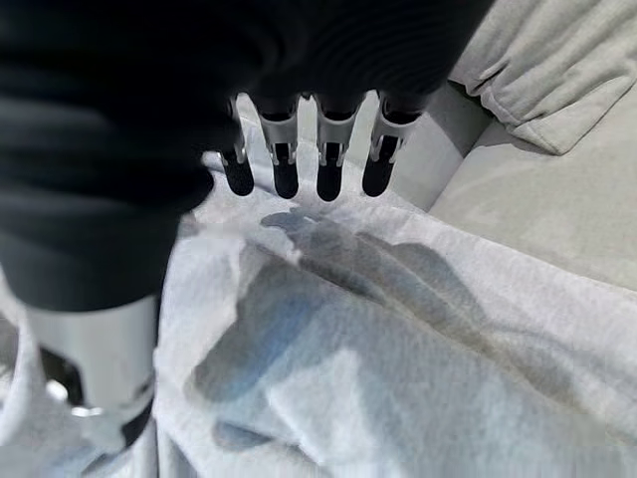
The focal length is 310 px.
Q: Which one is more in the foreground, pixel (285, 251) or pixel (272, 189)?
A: pixel (285, 251)
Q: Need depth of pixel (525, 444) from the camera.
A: 8.8 cm
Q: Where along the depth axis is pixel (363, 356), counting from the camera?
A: 8.8 cm
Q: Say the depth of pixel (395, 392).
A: 8.6 cm
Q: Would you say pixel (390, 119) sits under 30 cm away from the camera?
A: yes
